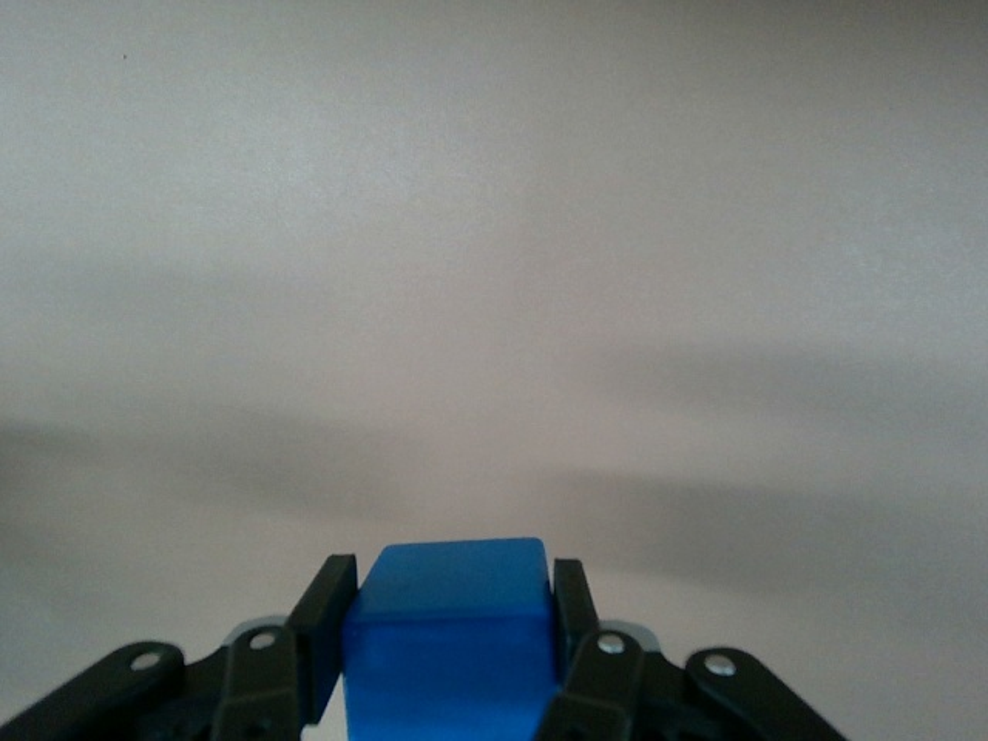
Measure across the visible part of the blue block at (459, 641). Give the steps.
True span: about 4.7 cm
Edges: (343, 645), (551, 638)
Apparent span = sqrt((551 - 343)^2 + (645 - 638)^2) = 208 px
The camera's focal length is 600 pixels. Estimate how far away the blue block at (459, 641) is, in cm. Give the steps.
Distance from the camera = focal length * true span / apparent span = 600 * 4.7 / 208 = 13.6 cm
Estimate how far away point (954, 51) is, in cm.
27.8
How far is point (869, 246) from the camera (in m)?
0.297
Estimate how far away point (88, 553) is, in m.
0.383
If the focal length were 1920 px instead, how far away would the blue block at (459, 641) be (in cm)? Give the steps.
Distance from the camera = focal length * true span / apparent span = 1920 * 4.7 / 208 = 43.4 cm
